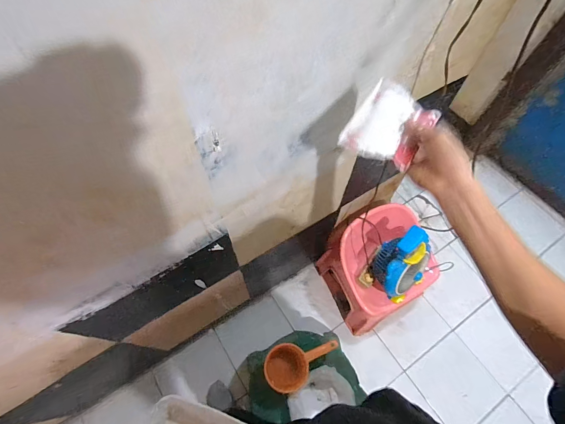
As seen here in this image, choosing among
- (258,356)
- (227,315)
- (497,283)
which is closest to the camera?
(497,283)

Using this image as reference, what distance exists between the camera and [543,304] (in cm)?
36.6

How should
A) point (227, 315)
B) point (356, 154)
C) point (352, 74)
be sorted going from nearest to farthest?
point (356, 154) < point (352, 74) < point (227, 315)

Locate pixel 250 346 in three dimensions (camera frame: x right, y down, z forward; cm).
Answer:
(-13.9, 57.5, 130.8)

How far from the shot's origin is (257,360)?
113.6cm

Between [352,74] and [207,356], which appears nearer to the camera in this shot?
[352,74]

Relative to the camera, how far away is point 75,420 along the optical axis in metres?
1.055

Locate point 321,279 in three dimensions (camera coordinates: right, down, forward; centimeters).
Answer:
(18.2, 31.6, 142.6)

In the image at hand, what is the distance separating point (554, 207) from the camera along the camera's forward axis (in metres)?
1.580

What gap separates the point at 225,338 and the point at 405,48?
120.1cm

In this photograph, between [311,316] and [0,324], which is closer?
[0,324]

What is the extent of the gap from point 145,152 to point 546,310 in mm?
534

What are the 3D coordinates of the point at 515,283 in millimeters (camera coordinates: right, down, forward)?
(286, 88, 375)

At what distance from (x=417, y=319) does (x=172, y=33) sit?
4.739 feet

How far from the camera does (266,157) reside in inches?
22.46

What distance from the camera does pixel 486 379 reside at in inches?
48.09

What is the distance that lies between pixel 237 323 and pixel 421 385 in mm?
795

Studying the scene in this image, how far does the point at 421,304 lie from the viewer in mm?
1389

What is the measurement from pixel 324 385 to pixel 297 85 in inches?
36.31

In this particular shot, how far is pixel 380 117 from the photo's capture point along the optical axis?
1.520 feet

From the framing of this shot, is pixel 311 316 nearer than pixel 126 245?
No

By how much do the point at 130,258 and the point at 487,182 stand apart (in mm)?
1880

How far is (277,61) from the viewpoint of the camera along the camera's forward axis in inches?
16.32
